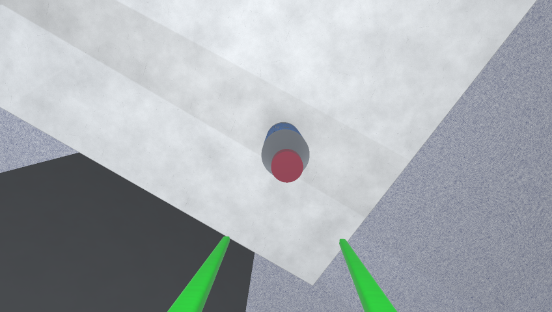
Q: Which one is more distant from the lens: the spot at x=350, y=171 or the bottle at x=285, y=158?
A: spot at x=350, y=171
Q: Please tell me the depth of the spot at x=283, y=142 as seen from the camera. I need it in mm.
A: 259
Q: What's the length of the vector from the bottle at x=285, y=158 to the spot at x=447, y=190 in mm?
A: 1306
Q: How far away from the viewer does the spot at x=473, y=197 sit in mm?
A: 1231
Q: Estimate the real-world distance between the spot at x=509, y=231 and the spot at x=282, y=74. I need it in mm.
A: 1556
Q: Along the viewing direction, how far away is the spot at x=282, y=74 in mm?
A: 381
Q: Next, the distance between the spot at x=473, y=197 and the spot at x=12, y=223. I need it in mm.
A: 1708
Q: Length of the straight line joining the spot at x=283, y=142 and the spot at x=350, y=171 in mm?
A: 197
